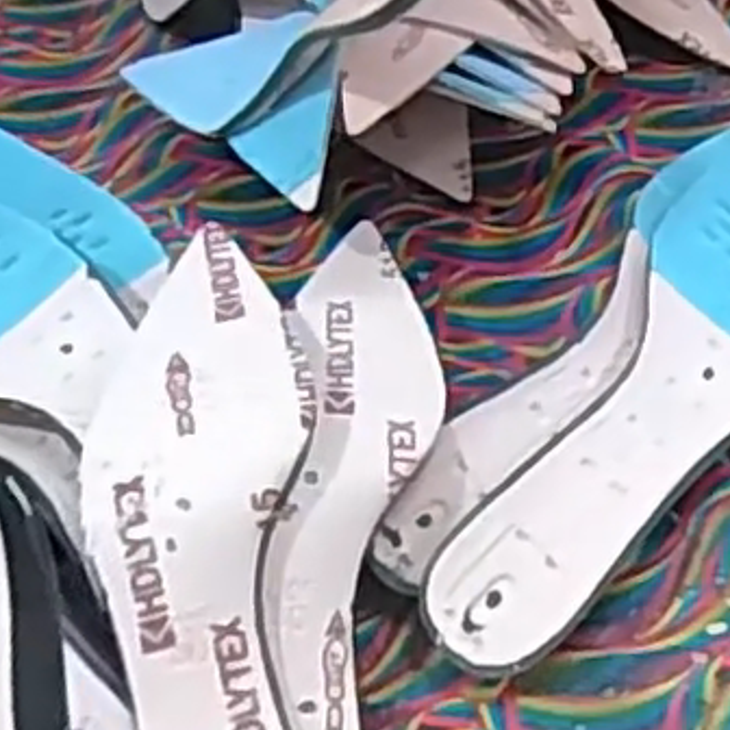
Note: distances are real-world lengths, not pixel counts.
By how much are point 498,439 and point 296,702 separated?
0.361 feet

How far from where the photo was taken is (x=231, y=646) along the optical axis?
1.406 feet

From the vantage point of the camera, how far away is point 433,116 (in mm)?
592

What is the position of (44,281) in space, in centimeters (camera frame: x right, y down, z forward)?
(-12.5, -3.5, 52.9)

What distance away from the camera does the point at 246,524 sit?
43.6 centimetres

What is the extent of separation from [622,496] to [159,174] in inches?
10.99

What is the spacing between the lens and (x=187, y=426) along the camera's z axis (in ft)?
1.480

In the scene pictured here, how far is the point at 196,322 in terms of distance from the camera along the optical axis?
48.2 cm

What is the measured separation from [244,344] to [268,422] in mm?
36

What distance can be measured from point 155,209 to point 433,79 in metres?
0.152

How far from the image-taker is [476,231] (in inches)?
22.20

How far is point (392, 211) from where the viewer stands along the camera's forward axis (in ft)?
1.884

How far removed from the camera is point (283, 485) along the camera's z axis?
1.450 ft

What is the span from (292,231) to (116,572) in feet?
0.639

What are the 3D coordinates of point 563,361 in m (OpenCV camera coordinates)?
(0.074, -0.002, 0.483)

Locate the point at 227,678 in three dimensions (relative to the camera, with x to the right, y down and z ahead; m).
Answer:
(-0.041, 0.094, 0.426)

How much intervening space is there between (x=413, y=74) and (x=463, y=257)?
0.275ft

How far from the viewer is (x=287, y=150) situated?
1.735 ft
